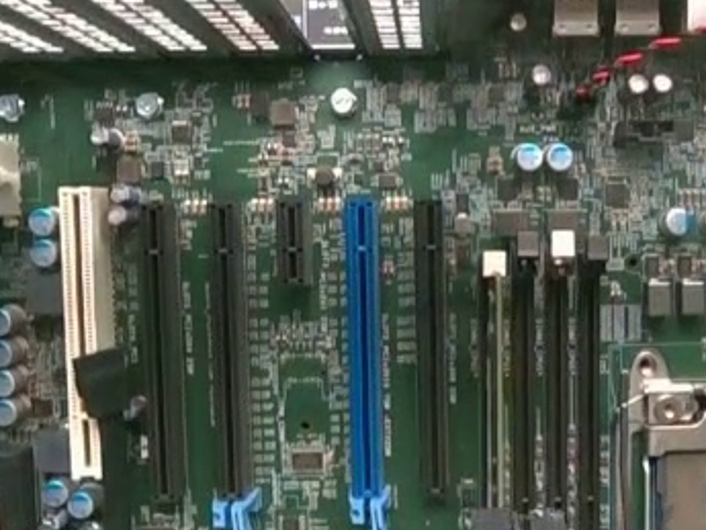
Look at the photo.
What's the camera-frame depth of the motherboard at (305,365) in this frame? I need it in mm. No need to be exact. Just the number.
255

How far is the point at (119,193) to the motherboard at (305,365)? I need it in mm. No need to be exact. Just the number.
75

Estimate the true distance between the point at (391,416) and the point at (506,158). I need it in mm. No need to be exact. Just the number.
88

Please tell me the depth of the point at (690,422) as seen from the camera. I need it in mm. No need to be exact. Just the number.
240

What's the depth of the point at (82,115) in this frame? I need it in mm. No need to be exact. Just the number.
258

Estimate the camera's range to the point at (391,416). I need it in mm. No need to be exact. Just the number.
253

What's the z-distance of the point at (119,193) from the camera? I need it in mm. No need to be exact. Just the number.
246

